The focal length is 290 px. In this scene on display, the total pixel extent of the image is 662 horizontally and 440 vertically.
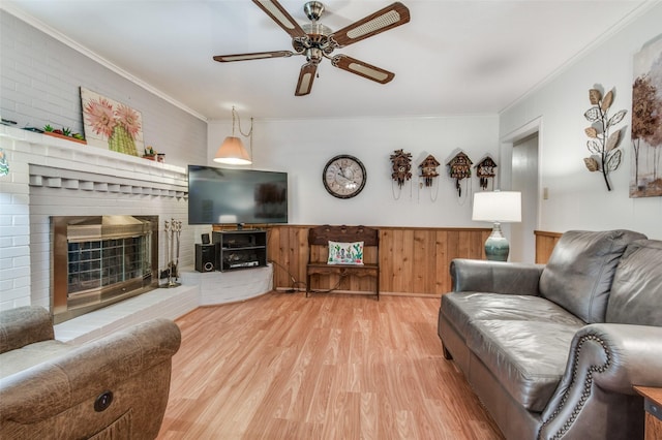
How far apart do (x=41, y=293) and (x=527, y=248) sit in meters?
4.55

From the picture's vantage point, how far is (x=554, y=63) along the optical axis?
7.90ft

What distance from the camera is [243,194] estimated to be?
3.58 meters

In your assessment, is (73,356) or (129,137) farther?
(129,137)

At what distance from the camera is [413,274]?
3.80 metres

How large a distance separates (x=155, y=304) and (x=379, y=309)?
7.45 feet

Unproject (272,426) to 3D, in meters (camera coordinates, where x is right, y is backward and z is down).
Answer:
(-0.30, -1.45, 1.05)

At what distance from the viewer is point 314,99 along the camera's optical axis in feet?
10.8

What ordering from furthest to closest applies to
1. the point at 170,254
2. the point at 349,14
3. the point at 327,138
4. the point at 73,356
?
the point at 327,138, the point at 170,254, the point at 349,14, the point at 73,356

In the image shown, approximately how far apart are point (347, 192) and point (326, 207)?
1.15 feet

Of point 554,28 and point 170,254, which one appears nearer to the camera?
point 554,28

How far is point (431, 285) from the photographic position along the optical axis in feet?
12.3

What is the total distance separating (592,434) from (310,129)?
3.79 m

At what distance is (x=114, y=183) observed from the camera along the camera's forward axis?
2.55 m

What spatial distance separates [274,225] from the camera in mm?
4047

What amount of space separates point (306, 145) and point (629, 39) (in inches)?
123

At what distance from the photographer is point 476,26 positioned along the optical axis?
76.2 inches

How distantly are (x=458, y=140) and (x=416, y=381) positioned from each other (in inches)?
119

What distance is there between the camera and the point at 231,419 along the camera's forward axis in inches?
58.7

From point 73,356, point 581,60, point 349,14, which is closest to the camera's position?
point 73,356

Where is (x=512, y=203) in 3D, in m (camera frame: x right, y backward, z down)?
(1.57, -2.47, -0.14)

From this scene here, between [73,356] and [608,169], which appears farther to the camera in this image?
[608,169]

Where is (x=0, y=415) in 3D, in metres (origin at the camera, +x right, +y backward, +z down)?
(-0.74, -0.64, 0.44)
